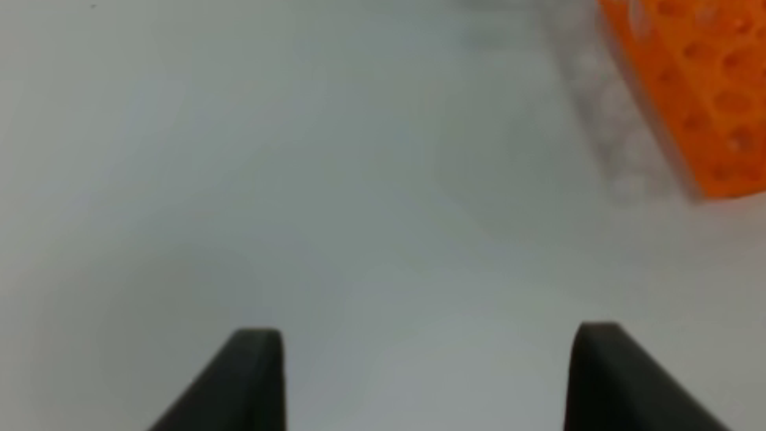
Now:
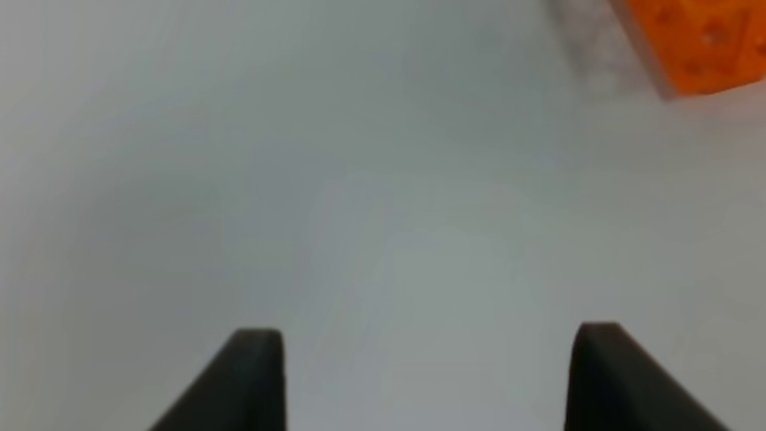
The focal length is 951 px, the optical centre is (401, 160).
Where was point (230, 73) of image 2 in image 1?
[270, 165]
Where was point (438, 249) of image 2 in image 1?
[466, 343]
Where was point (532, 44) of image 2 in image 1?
[562, 145]
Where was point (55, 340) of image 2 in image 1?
[91, 422]
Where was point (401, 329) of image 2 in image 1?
[429, 422]
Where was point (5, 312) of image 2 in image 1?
[44, 392]
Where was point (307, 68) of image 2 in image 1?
[344, 162]
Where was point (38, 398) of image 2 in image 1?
out of view
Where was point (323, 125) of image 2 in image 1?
[357, 217]
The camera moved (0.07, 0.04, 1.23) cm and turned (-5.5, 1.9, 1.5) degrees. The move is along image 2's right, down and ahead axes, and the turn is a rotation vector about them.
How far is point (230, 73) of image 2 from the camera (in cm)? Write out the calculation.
In image 1: (270, 165)
Lens distortion: small
Without the rotation = (270, 165) rotated by (5.5, -1.9, -1.5) degrees = (236, 77)
Disparity in x = 236 - 230 = 6 px, too small to triangulate
Depth ≈ 41.4 cm
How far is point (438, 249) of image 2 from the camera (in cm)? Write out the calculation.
In image 1: (466, 343)
Lens distortion: small
Without the rotation = (466, 343) rotated by (5.5, -1.9, -1.5) degrees = (437, 248)
Disparity in x = 437 - 438 = -1 px, too small to triangulate
Depth ≈ 34.4 cm
